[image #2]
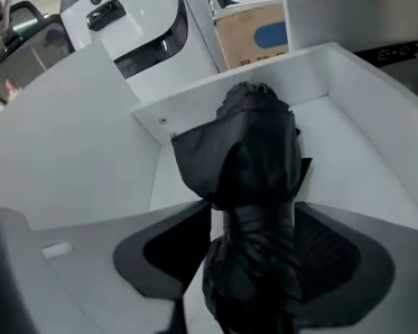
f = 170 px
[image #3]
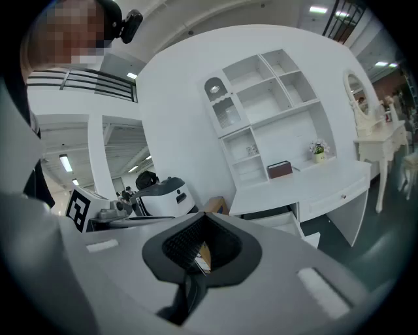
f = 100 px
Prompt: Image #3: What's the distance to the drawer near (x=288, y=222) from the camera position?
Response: 0.457m

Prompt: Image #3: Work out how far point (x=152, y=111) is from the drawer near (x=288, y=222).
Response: 2.185m

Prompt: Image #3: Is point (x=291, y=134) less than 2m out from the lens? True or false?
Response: True

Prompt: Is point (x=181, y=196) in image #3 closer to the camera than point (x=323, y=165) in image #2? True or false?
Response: False

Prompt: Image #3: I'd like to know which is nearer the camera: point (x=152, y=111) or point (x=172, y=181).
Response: Point (x=172, y=181)

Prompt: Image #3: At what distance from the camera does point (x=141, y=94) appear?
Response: 1.553m

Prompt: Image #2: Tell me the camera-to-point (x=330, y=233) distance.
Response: 0.065m

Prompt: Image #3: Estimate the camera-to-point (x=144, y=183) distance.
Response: 0.975m

